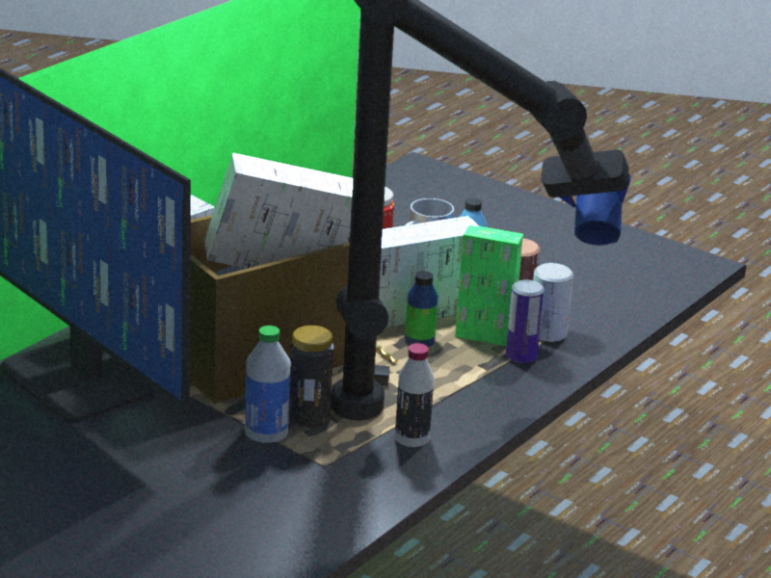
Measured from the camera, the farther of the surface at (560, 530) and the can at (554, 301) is the surface at (560, 530).
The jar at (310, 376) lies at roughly 10 ft from the camera.
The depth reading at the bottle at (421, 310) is 10 ft.
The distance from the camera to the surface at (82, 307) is 10 ft.
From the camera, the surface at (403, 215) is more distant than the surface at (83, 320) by 2 ft.
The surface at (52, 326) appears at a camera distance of 11 ft.
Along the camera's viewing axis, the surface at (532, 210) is 12 ft out.
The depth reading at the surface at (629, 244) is 12 ft.
